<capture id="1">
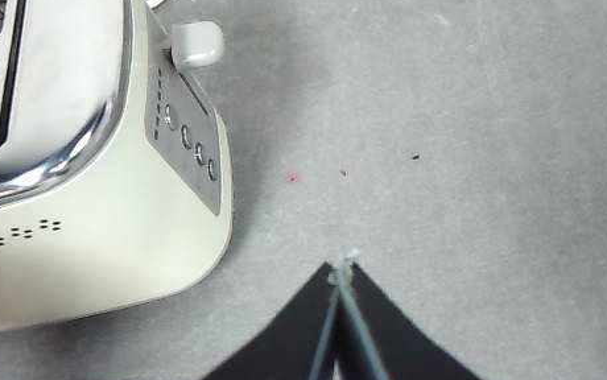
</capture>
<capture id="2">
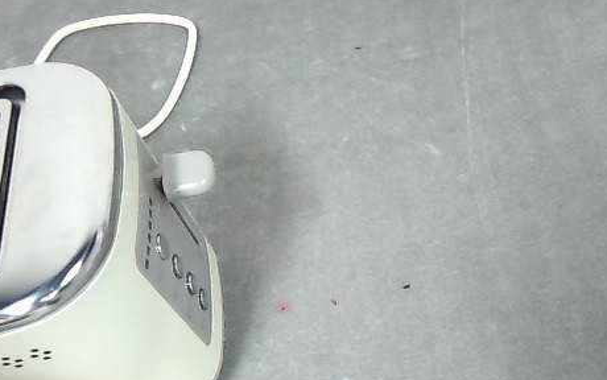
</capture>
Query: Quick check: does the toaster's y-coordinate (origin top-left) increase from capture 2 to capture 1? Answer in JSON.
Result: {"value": "no"}
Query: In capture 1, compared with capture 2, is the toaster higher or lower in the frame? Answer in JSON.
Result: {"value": "higher"}
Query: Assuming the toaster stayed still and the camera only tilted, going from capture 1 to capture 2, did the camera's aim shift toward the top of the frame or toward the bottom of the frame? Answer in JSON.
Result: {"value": "toward the top of the frame"}
